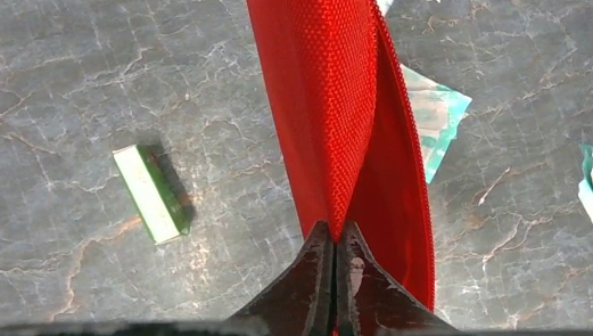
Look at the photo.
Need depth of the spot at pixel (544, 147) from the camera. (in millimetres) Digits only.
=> 328
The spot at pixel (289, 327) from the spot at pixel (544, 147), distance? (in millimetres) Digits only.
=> 310
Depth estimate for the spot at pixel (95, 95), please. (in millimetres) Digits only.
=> 315
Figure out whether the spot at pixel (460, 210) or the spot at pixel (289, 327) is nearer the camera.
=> spot at pixel (289, 327)
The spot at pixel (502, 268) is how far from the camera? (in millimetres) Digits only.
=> 332
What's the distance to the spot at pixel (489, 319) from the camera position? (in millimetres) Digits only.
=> 334
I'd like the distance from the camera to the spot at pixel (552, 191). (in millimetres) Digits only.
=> 331
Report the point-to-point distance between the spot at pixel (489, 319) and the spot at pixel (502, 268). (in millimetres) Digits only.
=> 37
